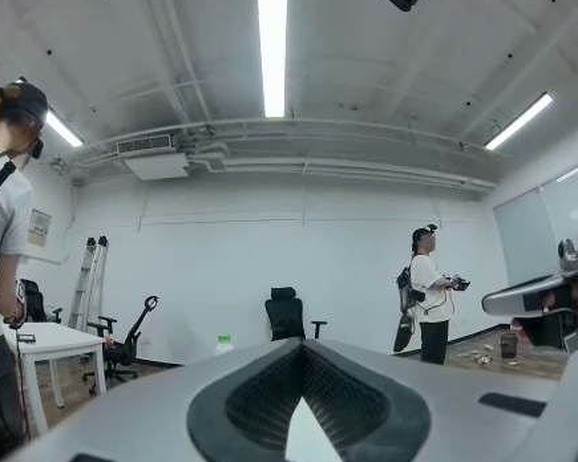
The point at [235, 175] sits 3.19 meters from the camera.
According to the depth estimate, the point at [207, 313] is 2.53 meters from the camera.
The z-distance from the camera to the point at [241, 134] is 2.74 meters.
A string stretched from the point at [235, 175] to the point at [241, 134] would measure 0.68 meters.
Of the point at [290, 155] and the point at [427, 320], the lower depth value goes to the point at [427, 320].
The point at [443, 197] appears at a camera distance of 3.31 meters.
